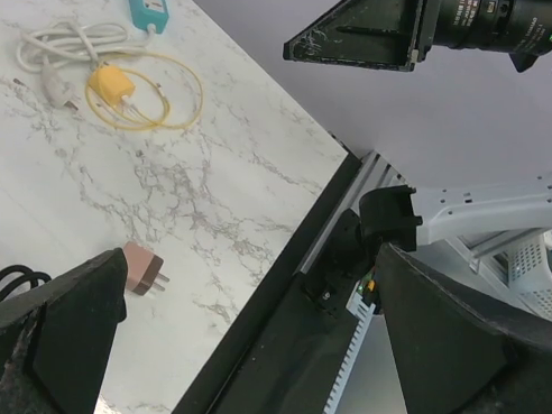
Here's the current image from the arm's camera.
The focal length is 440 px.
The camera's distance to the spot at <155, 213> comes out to 20.8 inches.
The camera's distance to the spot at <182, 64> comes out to 27.0 inches.
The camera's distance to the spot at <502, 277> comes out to 36.2 inches.
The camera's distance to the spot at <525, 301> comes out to 35.3 inches.
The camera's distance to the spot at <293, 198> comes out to 27.0 inches.
